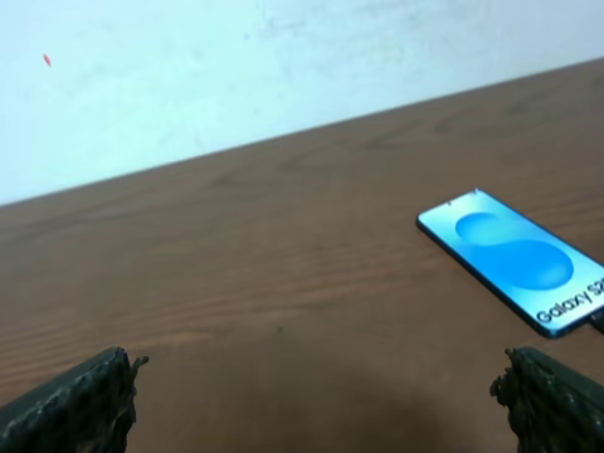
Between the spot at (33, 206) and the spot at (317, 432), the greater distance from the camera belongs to the spot at (33, 206).
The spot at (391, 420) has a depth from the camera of 23.3 cm.
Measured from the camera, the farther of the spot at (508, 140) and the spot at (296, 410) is the spot at (508, 140).
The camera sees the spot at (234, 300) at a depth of 33.9 cm.
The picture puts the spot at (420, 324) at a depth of 28.3 cm.
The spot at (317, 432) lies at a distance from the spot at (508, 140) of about 39.3 cm.
